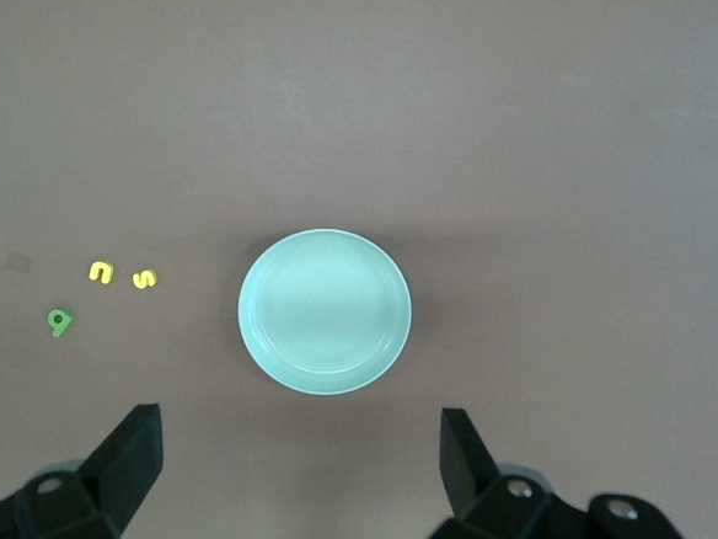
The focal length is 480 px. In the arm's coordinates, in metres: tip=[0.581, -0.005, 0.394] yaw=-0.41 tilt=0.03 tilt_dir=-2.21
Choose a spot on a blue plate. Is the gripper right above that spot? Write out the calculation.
Blue plate: at (325, 299)
Spot straight below the gripper: (327, 248)
Gap right in the picture ≈ -0.005 m
Gap up in the picture ≈ -0.062 m
Picture right, in the arm's axes = (cos(yaw), sin(yaw)) = (cos(-0.41), sin(-0.41)) = (0.917, -0.399)
Picture up, in the arm's axes = (-sin(yaw), cos(yaw)) = (0.399, 0.917)
Move = gap right * picture right + gap up * picture up = -0.005 * (0.917, -0.399) + (-0.062) * (0.399, 0.917) = (-0.029, -0.055) m
Goal = tip + move = (0.581, -0.005) + (-0.029, -0.055) = (0.552, -0.060) m
Distance to move = sqrt((-0.029)^2 + (-0.055)^2) = 0.062 m
Lined up (within 0.02 m)? 0.062 >= 0.02, so no
